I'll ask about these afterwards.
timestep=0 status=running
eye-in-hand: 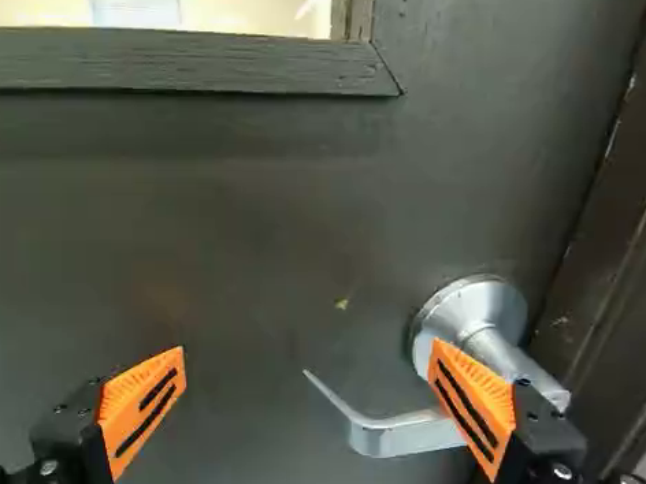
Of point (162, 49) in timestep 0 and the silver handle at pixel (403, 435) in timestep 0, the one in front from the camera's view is point (162, 49) in timestep 0.
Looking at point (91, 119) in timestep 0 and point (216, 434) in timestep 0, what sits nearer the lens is point (91, 119) in timestep 0.
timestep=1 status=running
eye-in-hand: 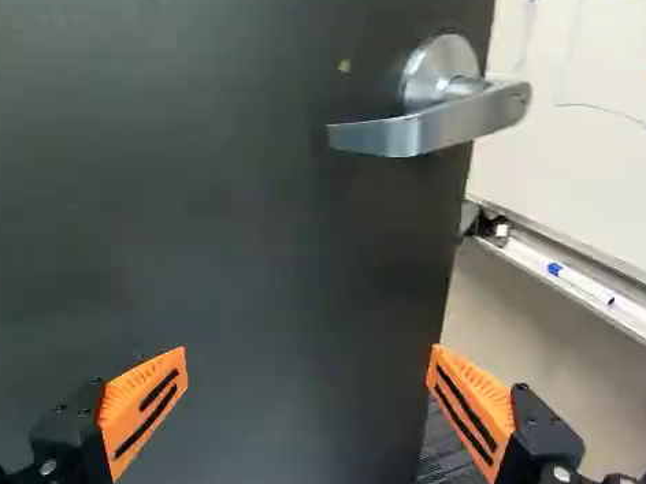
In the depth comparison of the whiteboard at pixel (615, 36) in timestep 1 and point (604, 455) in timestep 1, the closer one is the whiteboard at pixel (615, 36) in timestep 1.
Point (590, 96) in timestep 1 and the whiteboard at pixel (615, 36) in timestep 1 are 0.081 m apart.
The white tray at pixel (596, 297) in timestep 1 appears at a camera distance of 0.555 m.
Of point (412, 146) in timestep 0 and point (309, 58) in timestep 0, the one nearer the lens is point (309, 58) in timestep 0.
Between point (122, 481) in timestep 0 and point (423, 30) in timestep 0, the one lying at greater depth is point (122, 481) in timestep 0.
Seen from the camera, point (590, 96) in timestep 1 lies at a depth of 0.572 m.
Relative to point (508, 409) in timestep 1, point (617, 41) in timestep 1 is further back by 0.405 m.
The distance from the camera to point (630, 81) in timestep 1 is 0.523 m.
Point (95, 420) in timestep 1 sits 0.104 m from the camera.
